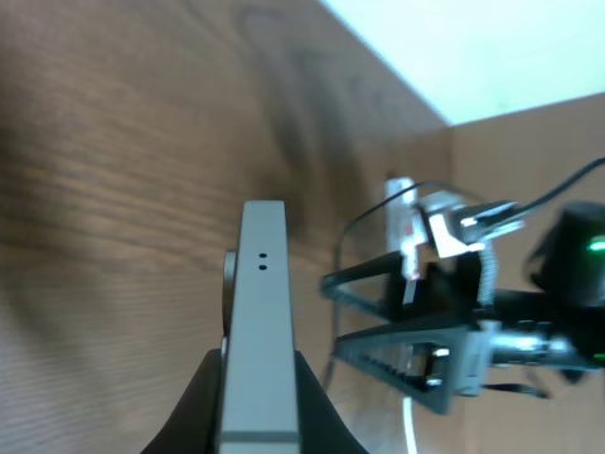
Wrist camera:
how far pixel <561, 119> from pixel <85, 43>
(in inches)
38.6 in

Hey, which is nearer the camera, pixel <85, 43> or pixel <310, 22>?
Pixel <85, 43>

Depth of pixel <458, 334> from the viewer? (in inches)
9.9 in

does pixel <560, 357> exceed 17 in in distance from the camera
Reply YES or NO.
NO

Work out how far pixel <148, 241> is from the camera's viewpoint. (in inches)
11.6 in

ok so pixel <351, 225> and pixel <561, 119>, which one is further away from the camera in this shot
Pixel <561, 119>

Estimate, in the real 3D scene, the distance from pixel <560, 357> to pixel <458, 334>. (in inches)
4.1 in

